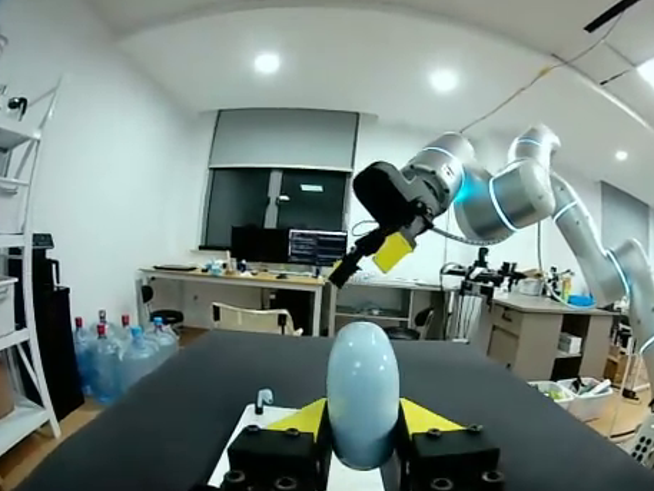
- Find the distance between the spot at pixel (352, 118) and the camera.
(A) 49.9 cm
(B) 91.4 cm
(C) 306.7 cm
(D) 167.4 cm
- C
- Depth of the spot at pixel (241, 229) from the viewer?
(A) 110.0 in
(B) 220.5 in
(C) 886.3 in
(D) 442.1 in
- A
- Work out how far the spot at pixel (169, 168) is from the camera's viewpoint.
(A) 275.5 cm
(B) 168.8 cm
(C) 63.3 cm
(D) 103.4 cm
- A
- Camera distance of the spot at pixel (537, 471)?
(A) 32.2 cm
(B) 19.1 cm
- B
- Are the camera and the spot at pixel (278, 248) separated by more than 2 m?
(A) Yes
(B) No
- A
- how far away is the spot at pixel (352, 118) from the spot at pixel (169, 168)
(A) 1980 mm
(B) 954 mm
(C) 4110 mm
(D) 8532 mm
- A
